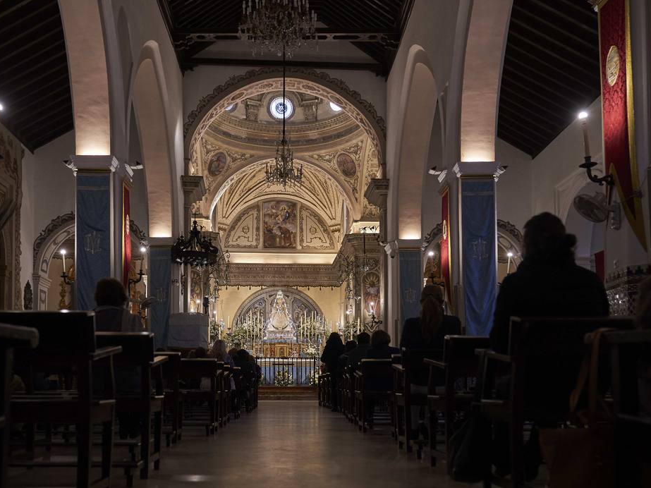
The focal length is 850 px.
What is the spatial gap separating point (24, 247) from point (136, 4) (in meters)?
5.63

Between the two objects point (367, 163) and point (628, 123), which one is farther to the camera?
point (367, 163)

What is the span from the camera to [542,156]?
15.9 metres

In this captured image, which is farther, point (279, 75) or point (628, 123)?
point (279, 75)

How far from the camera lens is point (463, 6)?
395 inches

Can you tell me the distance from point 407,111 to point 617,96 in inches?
326

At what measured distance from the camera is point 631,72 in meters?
5.77

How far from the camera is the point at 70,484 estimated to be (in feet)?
13.0

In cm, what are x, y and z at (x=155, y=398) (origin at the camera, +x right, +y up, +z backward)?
(-89, -81, -441)

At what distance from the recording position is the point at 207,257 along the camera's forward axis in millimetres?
14953

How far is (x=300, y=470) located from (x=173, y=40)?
1160 cm

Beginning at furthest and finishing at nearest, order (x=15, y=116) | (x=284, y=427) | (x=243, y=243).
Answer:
(x=243, y=243) > (x=15, y=116) > (x=284, y=427)

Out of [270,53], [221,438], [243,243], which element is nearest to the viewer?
[221,438]

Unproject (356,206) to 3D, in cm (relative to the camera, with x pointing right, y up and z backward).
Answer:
(83, 101, -2294)

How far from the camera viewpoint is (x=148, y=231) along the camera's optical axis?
15.2m

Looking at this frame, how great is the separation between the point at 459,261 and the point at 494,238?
49cm

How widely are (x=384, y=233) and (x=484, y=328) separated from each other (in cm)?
673

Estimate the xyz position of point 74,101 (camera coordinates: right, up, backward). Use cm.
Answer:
(-287, 163, -967)

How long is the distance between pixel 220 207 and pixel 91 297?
1987 centimetres

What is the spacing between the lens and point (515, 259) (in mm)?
17166

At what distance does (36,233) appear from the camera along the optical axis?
50.4ft

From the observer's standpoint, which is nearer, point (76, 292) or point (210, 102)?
point (76, 292)

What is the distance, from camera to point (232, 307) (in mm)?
29742
